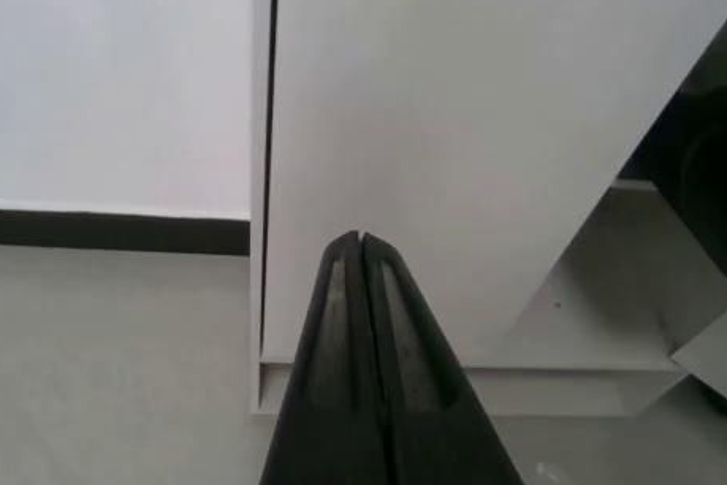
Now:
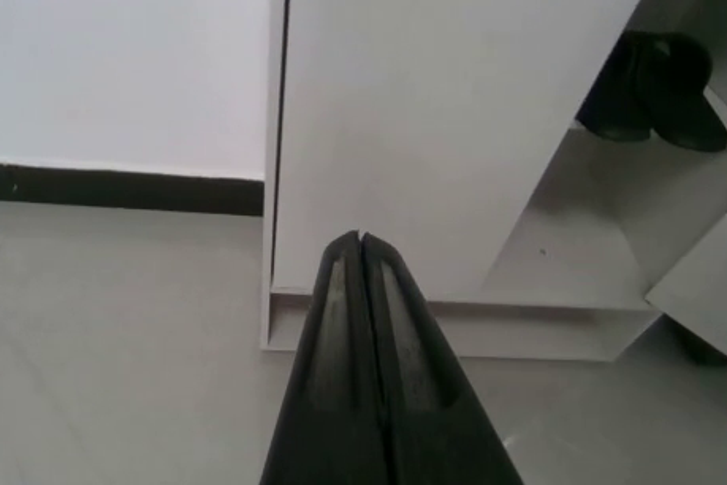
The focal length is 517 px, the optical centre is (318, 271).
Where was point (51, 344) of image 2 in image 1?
[18, 409]
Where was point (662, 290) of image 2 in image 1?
[690, 351]
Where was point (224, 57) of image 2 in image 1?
[207, 93]
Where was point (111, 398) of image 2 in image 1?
[83, 472]
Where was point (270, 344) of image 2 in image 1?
[261, 408]
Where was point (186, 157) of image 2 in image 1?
[168, 197]
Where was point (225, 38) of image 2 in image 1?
[208, 73]
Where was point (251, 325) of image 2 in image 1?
[239, 384]
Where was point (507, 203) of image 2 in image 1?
[526, 271]
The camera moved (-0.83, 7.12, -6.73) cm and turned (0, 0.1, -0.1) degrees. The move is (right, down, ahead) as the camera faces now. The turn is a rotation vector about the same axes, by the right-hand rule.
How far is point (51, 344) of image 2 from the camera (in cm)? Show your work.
Match in image 1: (18, 409)
Lens distortion: small
Corrected for the turn = (18, 409) rotated by (0, -0.1, 0.1) degrees = (17, 409)
Disparity in y = 409 − 344 = 65 px
Pixels from centre = 409 − 271 = 138 px
Depth = (focal length × move down − pixels from centre × move ahead) ÷ disparity = (517 × 7.12 − 138 × (-6.73)) ÷ 65 = (3681.04 − (-928.74)) ÷ 65 = 4609.78 ÷ 65 = 70.9 cm
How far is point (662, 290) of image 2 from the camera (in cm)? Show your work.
Match in image 1: (690, 351)
Lens distortion: small
Corrected for the turn = (690, 351) rotated by (0, -0.1, 0.1) degrees = (688, 352)
Disparity in y = 352 − 290 = 62 px
Pixels from centre = 352 − 271 = 81 px
Depth = (focal length × move down − pixels from centre × move ahead) ÷ disparity = (517 × 7.12 − 81 × (-6.73)) ÷ 62 = (3681.04 − (-545.13)) ÷ 62 = 4226.17 ÷ 62 = 68.2 cm
